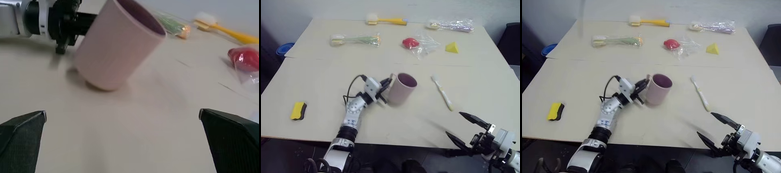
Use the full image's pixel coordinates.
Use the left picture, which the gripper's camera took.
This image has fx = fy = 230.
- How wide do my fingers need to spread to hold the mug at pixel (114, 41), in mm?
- Around 72 millimetres.
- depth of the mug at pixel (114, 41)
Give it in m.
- Around 0.245 metres.
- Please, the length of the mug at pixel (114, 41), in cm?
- Around 11.3 centimetres.
